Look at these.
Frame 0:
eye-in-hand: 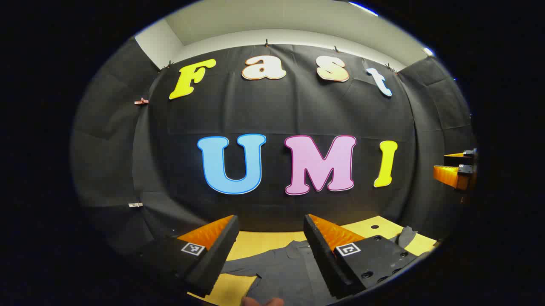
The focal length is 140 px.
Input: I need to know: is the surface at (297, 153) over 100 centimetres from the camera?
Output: no
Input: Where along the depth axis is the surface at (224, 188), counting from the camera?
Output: Roughly 60.6 centimetres from the viewpoint.
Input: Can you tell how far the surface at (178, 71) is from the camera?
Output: Depth: 58.5 centimetres.
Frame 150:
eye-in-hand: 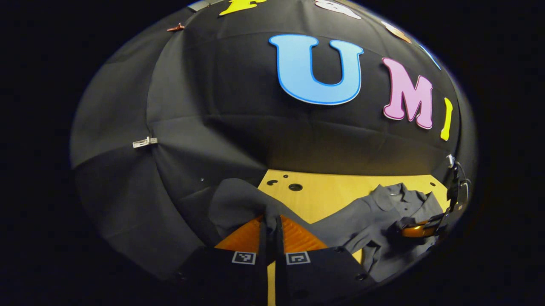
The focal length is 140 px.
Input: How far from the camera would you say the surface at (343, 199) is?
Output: I'd estimate 40.4 centimetres.
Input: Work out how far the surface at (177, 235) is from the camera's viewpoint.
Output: 34.8 centimetres.
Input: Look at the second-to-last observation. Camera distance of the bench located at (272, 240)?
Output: The camera is 60.6 centimetres from the bench located at (272, 240).
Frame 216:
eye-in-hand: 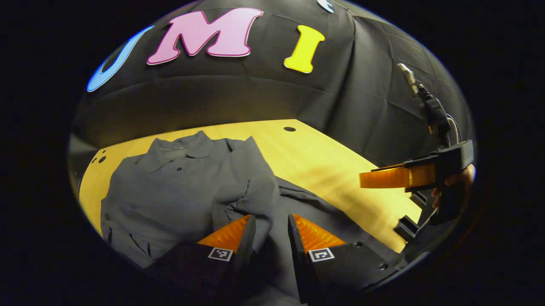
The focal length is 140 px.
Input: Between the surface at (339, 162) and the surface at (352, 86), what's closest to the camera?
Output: It looks like the surface at (339, 162) is nearer.
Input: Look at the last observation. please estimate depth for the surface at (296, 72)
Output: Around 46.3 centimetres.
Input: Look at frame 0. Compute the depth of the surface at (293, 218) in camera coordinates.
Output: The surface at (293, 218) sits about 64.2 centimetres away.
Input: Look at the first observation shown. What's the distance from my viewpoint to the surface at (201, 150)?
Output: The surface at (201, 150) sits about 59.3 centimetres away.
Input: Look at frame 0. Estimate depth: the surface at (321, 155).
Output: Estimated at 58.5 centimetres.
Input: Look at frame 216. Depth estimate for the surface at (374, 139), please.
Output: Somewhere near 56.3 centimetres.
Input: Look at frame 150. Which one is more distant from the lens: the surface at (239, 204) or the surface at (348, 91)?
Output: The surface at (348, 91).
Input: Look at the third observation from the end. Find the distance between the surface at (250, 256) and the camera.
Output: Looks like 44.7 centimetres.
